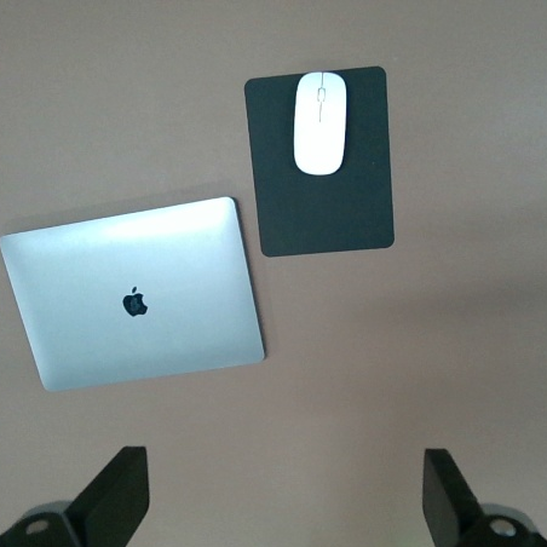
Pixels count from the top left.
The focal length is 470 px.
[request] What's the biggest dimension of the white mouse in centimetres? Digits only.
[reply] 11.1
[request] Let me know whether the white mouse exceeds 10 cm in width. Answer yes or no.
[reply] no
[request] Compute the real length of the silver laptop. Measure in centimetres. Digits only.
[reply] 30.4
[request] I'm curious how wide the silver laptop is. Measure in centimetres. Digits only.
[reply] 20.9
